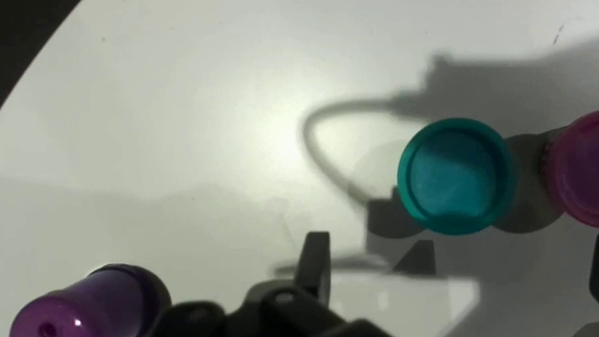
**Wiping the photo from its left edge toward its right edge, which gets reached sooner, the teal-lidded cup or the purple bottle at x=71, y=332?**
the purple bottle

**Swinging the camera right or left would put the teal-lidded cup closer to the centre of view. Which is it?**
right

